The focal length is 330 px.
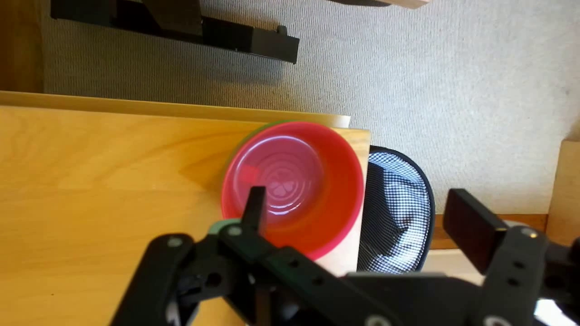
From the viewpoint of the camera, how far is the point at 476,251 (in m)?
0.13

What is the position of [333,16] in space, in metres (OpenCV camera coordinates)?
(0.132, -0.470, 1.056)

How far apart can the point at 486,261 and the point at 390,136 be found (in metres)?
1.10

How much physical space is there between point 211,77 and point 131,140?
29.85 inches

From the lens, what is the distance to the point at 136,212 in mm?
292

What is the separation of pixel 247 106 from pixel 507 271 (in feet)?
3.25

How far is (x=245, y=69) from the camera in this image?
101.4cm

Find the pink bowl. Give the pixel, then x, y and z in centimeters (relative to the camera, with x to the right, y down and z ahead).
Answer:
(290, 177), at (-0.1, 1.2, 30.6)

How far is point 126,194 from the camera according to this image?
0.29m

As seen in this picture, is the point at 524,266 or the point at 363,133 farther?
the point at 363,133

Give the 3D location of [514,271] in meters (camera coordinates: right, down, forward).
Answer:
(0.059, 0.028, 0.088)

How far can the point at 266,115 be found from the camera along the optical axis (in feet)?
1.10

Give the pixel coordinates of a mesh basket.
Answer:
(398,213)

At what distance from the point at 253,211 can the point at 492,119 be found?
1.40 meters

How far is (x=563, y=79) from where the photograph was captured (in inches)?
51.58

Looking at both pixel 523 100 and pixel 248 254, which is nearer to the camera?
pixel 248 254

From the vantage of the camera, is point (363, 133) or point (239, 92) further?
point (239, 92)

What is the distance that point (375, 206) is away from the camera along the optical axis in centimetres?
77.2

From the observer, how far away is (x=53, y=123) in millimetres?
266
